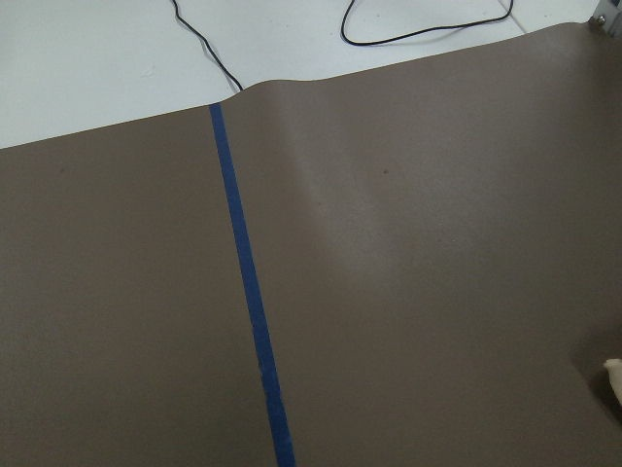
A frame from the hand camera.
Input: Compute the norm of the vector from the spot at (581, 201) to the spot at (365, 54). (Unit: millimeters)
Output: 352
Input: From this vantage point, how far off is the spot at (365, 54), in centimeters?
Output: 58.3
